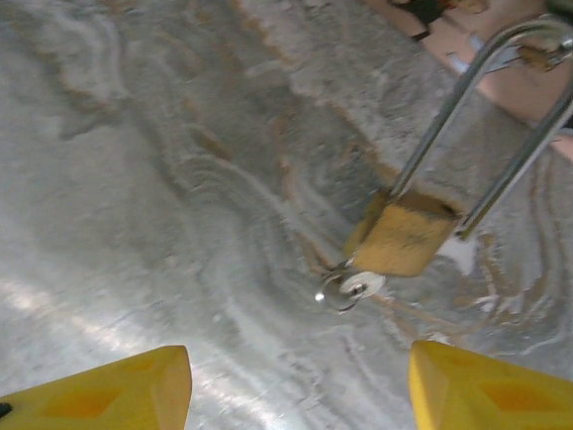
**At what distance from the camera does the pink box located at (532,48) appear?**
Around 9.7cm.

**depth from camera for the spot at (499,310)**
About 14.7cm.

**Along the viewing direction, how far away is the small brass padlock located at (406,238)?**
Somewhere near 11.5cm.

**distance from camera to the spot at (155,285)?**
It's about 12.6cm away.

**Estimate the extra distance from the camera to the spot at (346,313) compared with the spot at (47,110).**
Depth difference is 2.3cm.

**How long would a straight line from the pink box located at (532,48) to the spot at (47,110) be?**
13.5cm or so.

